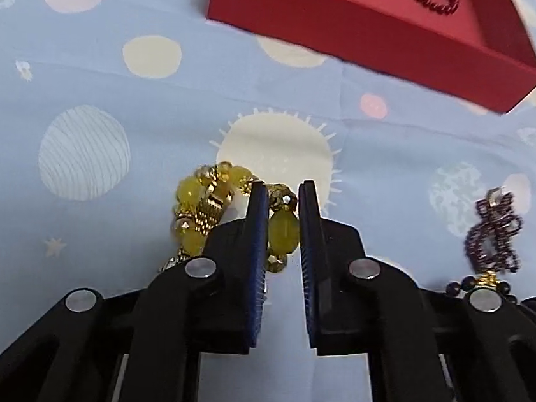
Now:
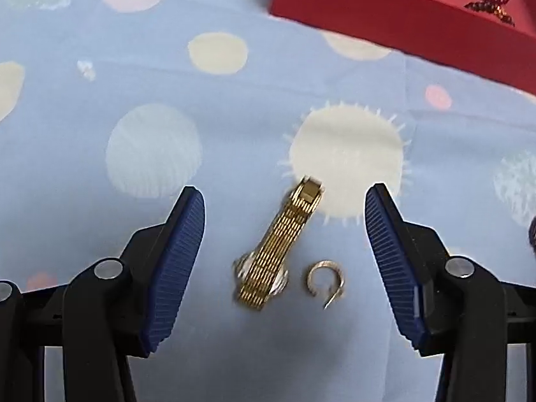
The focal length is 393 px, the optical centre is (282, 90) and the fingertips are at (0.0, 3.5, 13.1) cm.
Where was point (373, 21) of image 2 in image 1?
[312, 28]
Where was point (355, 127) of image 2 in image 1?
[284, 134]
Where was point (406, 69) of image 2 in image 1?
[342, 77]
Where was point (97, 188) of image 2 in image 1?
[29, 188]
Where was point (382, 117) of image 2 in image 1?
[311, 125]
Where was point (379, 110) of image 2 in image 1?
[309, 118]
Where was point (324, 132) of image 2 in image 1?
[252, 139]
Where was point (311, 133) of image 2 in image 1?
[239, 139]
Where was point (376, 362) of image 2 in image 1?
[302, 367]
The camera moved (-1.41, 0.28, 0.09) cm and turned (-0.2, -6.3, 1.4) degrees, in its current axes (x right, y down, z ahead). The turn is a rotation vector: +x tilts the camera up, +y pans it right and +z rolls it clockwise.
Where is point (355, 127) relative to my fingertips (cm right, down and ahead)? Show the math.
Same point in image 1: (284, 134)
Lens distortion: small
Corrected for the turn = (284, 134) rotated by (0.2, 6.3, -1.4) degrees = (328, 132)
Shift in x = 328 − 355 = -27 px
Pixels from centre = 328 − 282 = 46 px
Depth = (focal length × move right − pixels from centre × move ahead) ÷ shift = (393 × (-1.41) − 46 × 0.09) ÷ (-27) = (-554.13 − 4.14) ÷ (-27) = -558.27 ÷ (-27) = 20.7 cm
Right of the camera = (x − centre x) × depth ÷ focal length = (355 − 282) × 20.7 ÷ 393 = 3.8 cm
Down from the camera = (y − centre y) × depth ÷ focal length = (127 − 90) × 20.7 ÷ 393 = 1.9 cm
From the fingertips = (right, down, depth) − fingertips = (3.8, 1.9, 20.7) − (0.0, 3.5, 13.1) = (3.8, -1.6, 7.6) cm
If I closed now, would that point be between the fingertips? no
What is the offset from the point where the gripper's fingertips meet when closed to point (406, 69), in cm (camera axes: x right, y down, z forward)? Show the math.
Same point in image 1: (342, 77)
Lens distortion: too large to triangulate
Estimated depth ≈ 24.5 cm
Right of the camera ≈ 8.1 cm
Down from the camera ≈ -1.4 cm
From the fingertips = (right, down, depth) − fingertips = (8.1, -1.4, 24.5) − (0.0, 3.5, 13.1) = (8.1, -4.9, 11.4) cm
If I closed now, would that point be between the fingertips? no
